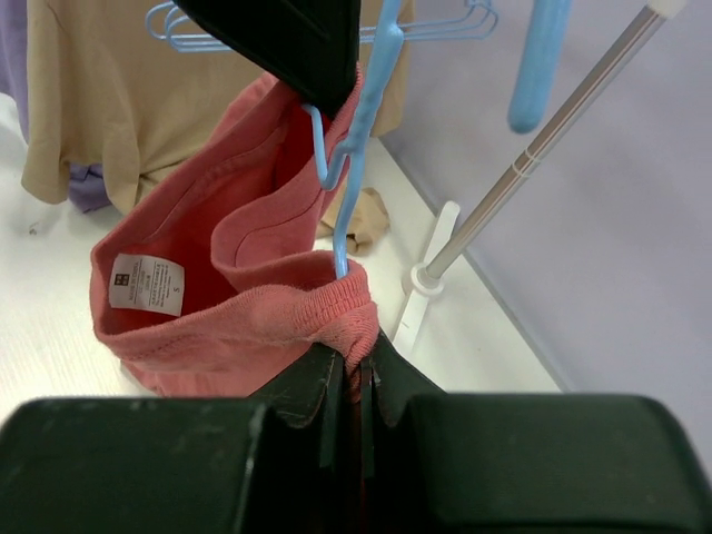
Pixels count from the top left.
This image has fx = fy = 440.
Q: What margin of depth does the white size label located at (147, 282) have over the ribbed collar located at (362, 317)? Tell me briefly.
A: By about 3.3 inches.
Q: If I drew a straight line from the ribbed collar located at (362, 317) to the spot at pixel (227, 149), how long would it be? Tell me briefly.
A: About 4.4 inches, straight-line.
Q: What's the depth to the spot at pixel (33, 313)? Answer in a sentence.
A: It's about 17.8 inches away.
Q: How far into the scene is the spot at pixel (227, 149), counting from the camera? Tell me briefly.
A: Maybe 7.3 inches.
